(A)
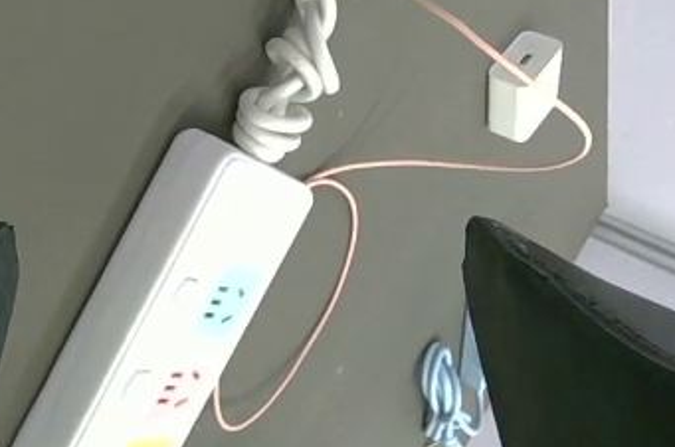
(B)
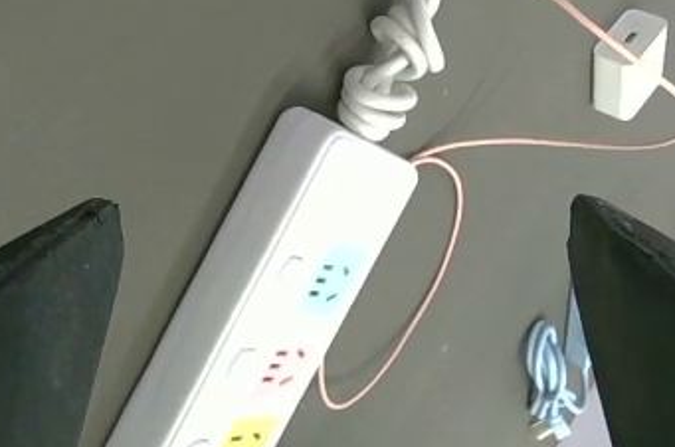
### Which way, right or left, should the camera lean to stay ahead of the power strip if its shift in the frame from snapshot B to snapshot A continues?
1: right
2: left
2: left

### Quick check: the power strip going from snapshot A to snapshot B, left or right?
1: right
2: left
1: right

